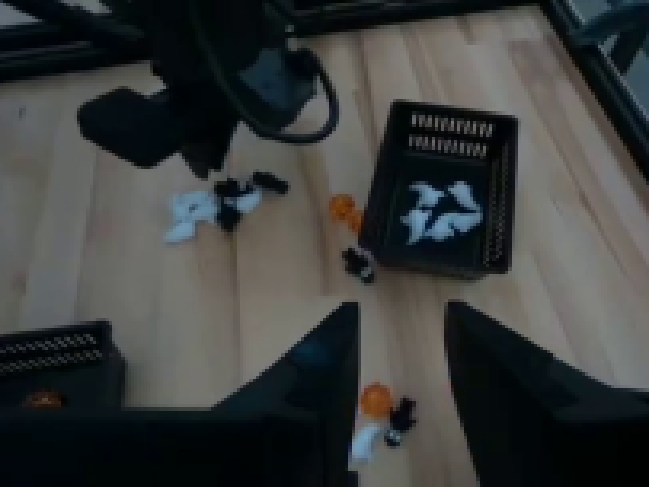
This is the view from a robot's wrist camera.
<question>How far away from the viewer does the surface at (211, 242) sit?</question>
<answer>40.6cm</answer>
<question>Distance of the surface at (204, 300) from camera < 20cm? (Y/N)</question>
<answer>N</answer>
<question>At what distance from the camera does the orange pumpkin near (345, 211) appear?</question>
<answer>40.2cm</answer>
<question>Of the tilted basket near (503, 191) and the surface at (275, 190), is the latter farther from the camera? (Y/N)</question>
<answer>Y</answer>
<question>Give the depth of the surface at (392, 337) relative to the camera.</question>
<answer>34.9cm</answer>
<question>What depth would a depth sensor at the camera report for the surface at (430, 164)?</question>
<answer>42.3cm</answer>
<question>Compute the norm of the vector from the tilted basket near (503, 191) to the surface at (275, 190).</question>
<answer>20.5cm</answer>
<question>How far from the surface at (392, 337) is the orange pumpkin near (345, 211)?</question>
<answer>12.1cm</answer>
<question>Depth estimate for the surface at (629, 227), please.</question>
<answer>37.5cm</answer>
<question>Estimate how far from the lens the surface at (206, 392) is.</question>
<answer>34.1cm</answer>
